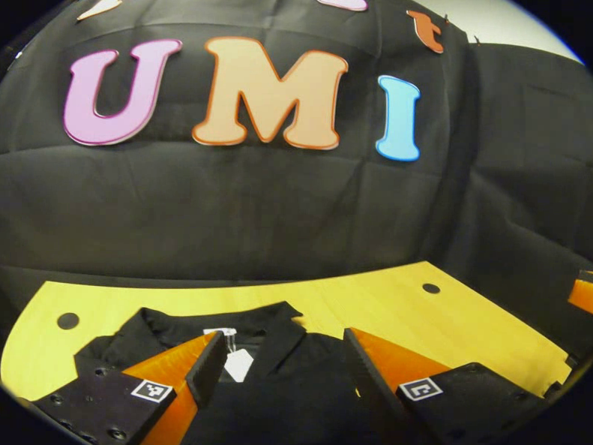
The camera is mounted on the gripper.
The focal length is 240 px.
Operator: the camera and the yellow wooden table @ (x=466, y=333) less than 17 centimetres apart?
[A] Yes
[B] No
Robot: [B] No
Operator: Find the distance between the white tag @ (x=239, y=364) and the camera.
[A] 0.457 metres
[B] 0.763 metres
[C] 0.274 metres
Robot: [C] 0.274 metres
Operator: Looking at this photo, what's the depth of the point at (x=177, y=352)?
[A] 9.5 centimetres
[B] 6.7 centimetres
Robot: [A] 9.5 centimetres
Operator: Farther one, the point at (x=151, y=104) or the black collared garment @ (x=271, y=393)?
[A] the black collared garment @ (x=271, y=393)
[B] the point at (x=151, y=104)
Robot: [B] the point at (x=151, y=104)
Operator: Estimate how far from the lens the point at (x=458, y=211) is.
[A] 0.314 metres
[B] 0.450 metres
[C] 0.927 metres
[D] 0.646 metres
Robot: [D] 0.646 metres
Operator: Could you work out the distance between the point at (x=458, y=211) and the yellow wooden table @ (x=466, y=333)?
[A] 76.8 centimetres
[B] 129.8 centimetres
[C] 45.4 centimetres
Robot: [C] 45.4 centimetres
